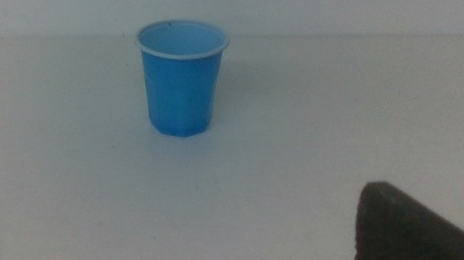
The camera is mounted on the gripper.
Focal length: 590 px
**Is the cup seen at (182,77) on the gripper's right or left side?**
right

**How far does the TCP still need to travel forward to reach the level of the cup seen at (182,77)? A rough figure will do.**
12 in

